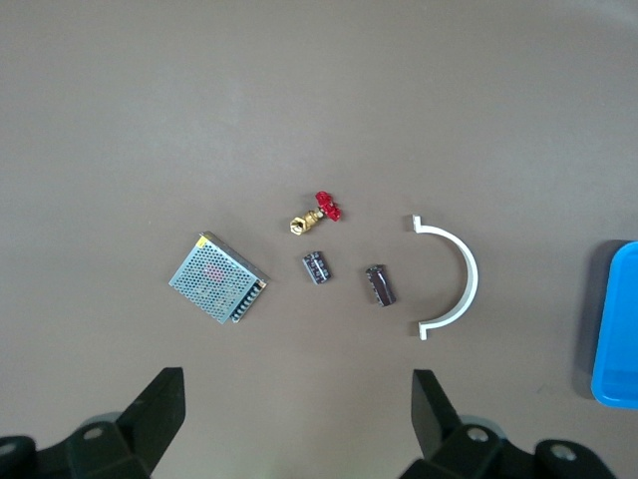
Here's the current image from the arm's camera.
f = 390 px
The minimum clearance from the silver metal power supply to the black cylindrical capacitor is 154 mm.
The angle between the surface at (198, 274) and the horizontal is 2 degrees.
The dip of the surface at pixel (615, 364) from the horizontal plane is 1 degree.
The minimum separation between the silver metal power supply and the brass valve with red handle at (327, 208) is 82 mm.
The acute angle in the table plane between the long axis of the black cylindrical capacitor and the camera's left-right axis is 67 degrees.
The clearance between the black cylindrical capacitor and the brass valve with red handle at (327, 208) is 91 mm.
